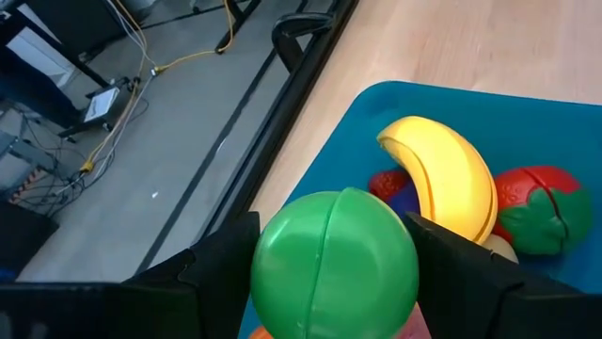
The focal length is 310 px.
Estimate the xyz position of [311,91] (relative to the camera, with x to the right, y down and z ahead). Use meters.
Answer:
(0.008, -0.083, 0.314)

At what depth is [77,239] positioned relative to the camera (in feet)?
6.570

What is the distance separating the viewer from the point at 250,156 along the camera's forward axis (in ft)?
0.904

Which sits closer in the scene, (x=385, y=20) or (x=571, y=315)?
(x=571, y=315)

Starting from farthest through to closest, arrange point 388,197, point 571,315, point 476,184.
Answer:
point 388,197 → point 476,184 → point 571,315

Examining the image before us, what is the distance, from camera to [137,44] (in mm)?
3619

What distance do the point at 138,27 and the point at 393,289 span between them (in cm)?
475.9

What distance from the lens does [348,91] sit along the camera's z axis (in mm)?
290

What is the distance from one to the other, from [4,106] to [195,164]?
2800 mm

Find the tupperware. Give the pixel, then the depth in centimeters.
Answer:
[555, 122], 12.9 centimeters

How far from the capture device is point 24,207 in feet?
7.433

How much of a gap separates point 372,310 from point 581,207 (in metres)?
0.119

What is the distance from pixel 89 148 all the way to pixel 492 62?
10.412 feet

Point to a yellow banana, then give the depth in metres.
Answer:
(451, 174), 0.140 metres

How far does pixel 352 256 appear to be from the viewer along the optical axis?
0.067 m

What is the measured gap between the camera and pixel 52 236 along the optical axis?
2159mm

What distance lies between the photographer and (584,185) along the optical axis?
12.8 centimetres

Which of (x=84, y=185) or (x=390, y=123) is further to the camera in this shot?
(x=84, y=185)

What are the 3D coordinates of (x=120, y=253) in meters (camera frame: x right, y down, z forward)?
(-1.050, 0.466, 1.733)
